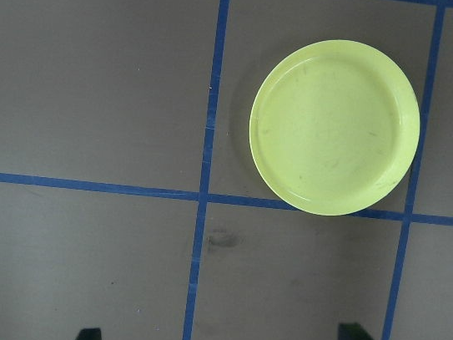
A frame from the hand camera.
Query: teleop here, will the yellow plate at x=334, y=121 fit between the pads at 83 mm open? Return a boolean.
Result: false
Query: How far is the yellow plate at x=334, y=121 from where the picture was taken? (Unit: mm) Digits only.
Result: 426
